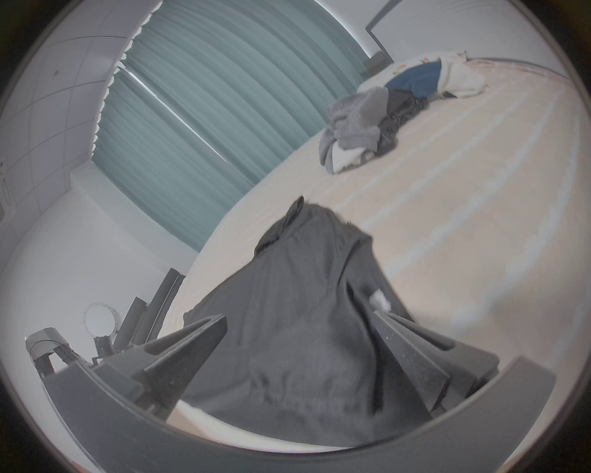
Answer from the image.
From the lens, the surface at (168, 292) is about 1.83 m away.
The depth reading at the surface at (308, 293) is 0.19 m.
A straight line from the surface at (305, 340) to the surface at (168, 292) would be 2.56 m long.
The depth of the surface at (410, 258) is 0.14 m.
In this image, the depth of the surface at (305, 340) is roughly 0.15 m.
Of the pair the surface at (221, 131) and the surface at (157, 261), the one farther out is the surface at (157, 261).
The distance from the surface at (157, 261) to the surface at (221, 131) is 2.04 m.
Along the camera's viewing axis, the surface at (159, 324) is 1.48 m out.
